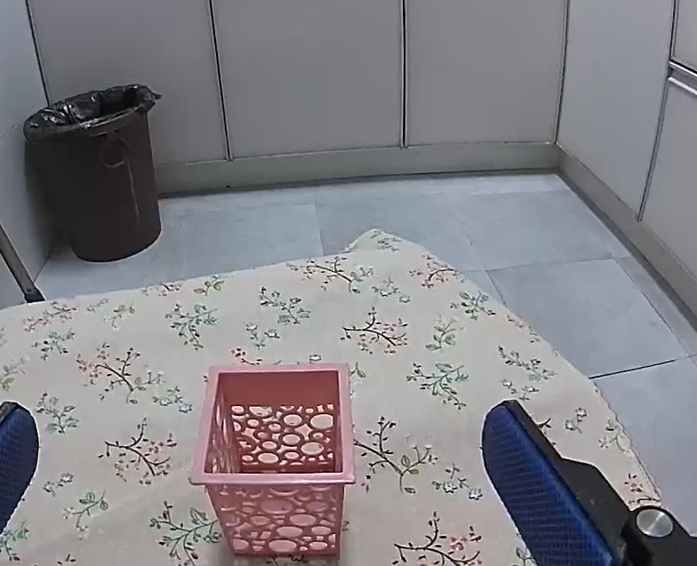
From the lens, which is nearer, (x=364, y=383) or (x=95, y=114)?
(x=364, y=383)

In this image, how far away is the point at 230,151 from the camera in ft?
3.930

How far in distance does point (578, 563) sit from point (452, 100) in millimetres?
1233

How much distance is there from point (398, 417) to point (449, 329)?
11.1cm

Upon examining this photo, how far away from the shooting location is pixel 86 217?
0.967 m

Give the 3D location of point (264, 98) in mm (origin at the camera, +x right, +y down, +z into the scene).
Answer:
(-176, -402, 1134)

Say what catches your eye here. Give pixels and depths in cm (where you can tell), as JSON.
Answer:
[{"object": "floral tablecloth", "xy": [122, 370], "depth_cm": 42.1}, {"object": "pink perforated basket", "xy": [277, 468]}, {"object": "dark bin", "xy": [97, 171], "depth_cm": 91.2}, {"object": "grey cabinets", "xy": [308, 15], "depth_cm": 103.8}]

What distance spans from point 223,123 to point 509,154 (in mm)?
699

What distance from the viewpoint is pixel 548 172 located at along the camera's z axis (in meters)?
1.353

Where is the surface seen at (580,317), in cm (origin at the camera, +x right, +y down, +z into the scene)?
(41.0, 6.3, 90.0)

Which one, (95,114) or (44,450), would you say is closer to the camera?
(44,450)

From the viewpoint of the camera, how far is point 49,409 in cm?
38.4

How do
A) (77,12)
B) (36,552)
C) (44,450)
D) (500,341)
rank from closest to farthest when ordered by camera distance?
(36,552)
(44,450)
(500,341)
(77,12)

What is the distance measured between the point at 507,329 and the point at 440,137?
0.868 m

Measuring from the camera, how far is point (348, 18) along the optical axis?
3.452 ft

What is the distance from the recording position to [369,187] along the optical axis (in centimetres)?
128.4

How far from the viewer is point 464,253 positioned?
105.9 centimetres

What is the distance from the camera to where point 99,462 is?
348 millimetres
